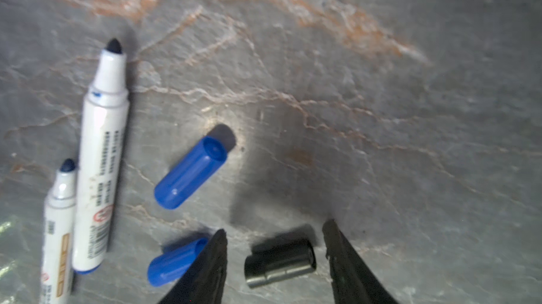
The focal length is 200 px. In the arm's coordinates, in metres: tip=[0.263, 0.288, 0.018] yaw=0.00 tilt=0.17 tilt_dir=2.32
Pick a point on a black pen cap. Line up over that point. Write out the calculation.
Black pen cap: at (279, 263)
Going straight down, the gripper lands at: (277, 228)
Error right in the picture ≈ 0.001 m
Error up in the picture ≈ -0.014 m
Picture right, in the arm's axes = (cos(yaw), sin(yaw)) = (cos(0.00), sin(0.00)) = (1.000, 0.000)
Picture up, in the arm's axes = (-sin(yaw), cos(yaw)) = (0.000, 1.000)
Move = error right × picture right + error up × picture up = 0.001 × (1.000, 0.000) + (-0.014) × (0.000, 1.000) = (0.001, -0.014) m
New position = tip + move = (0.263, 0.288) + (0.001, -0.014) = (0.264, 0.274) m
Length of the move = √(0.001² + (-0.014)²) = 0.014 m
Already lined up (within 0.02 m)? 0.014 < 0.02, so yes
